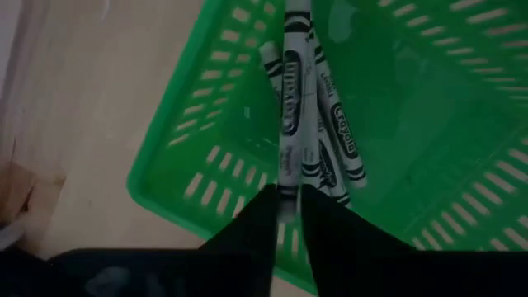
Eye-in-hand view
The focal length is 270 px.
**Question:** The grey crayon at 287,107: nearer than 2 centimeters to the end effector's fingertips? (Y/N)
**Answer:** N

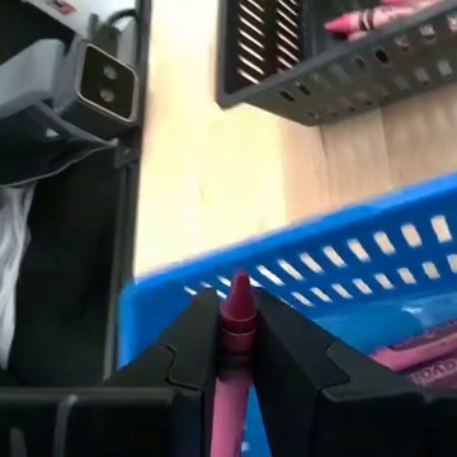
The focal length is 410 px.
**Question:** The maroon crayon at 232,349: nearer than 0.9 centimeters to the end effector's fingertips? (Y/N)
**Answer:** N

